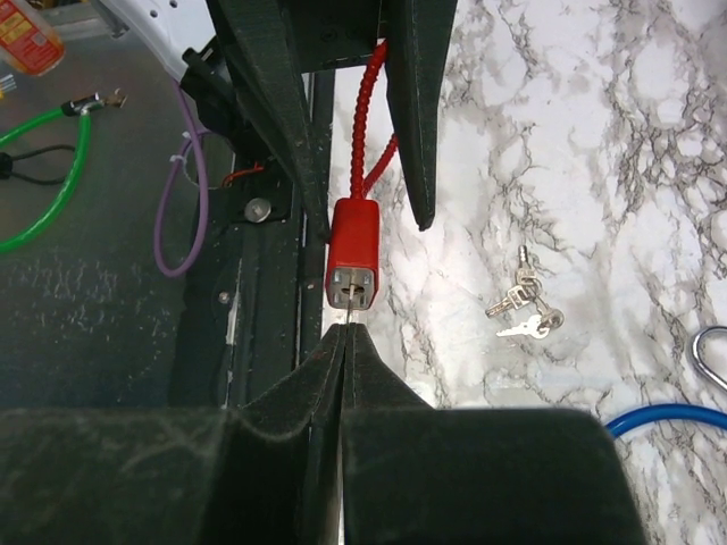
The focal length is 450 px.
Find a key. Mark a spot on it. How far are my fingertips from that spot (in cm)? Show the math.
Where the fingertips would meet: at (348, 334), depth ≈ 14.9 cm
Key: at (518, 298), depth ≈ 40.3 cm
Ahead = object depth - fingertip depth = 40.3 - 14.9 = 25.4 cm
Right of the fingertips ≈ 14.4 cm
Down from the fingertips ≈ 0.1 cm
Straight-line distance = √(ahead² + right² + down²) = √(25.4² + 14.4² + 0.1²) = 29.2 cm
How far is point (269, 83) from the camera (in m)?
0.132
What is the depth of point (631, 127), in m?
0.445
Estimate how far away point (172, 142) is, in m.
0.550
